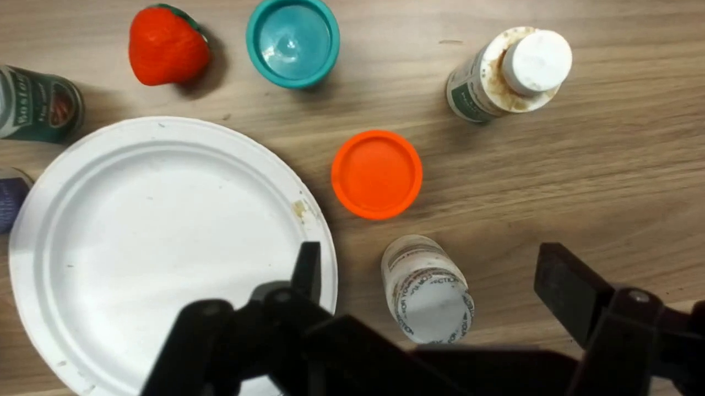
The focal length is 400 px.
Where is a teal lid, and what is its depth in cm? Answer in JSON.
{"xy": [292, 26], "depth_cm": 22.2}
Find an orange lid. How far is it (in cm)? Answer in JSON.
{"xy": [375, 174], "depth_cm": 22.8}
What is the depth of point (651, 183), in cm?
27.9
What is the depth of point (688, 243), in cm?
28.4
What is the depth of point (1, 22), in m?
0.271
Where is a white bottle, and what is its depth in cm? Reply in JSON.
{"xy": [429, 300], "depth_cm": 20.3}
